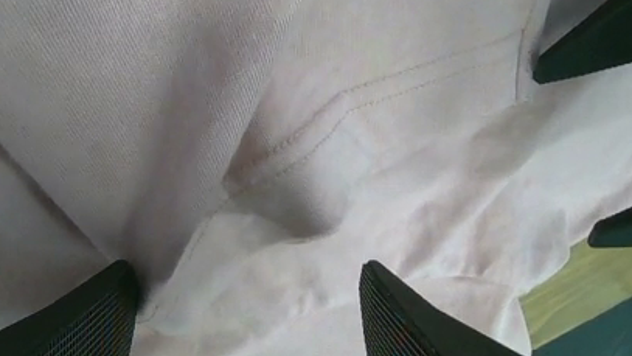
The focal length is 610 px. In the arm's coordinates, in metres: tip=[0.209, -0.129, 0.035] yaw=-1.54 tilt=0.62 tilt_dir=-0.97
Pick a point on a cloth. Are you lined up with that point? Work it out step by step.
Cloth: at (219, 52)
Where the gripper would land if lowered straight down: (211, 224)
Error right in the picture ≈ 0.004 m
Error up in the picture ≈ 0.047 m
Picture right, in the arm's axes = (cos(yaw), sin(yaw)) = (cos(-1.54), sin(-1.54)) = (0.031, -1.000)
Picture up, in the arm's axes = (-sin(yaw), cos(yaw)) = (1.000, 0.031)
Move = error right × picture right + error up × picture up = 0.004 × (0.031, -1.000) + 0.047 × (1.000, 0.031) = (0.047, -0.003) m
New position = tip + move = (0.209, -0.129) + (0.047, -0.003) = (0.256, -0.132) m
Length of the move = √(0.047² + (-0.003)²) = 0.047 m
Lined up (within 0.02 m)? 0.047 ≥ 0.02, so no
